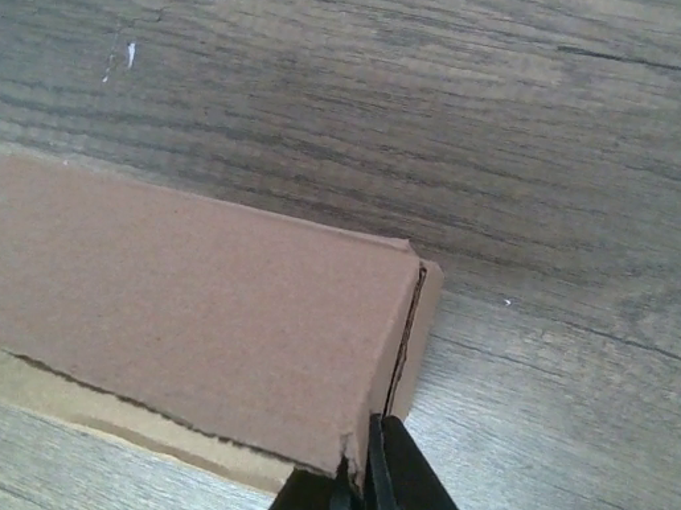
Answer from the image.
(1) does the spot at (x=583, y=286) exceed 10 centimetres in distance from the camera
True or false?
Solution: True
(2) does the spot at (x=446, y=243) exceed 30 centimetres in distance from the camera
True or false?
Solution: False
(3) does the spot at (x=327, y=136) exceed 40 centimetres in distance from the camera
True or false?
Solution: False
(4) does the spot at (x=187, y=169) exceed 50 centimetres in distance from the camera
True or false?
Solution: False
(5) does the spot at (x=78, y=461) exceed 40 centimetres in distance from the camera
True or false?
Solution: False
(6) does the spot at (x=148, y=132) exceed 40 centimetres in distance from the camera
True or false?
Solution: False
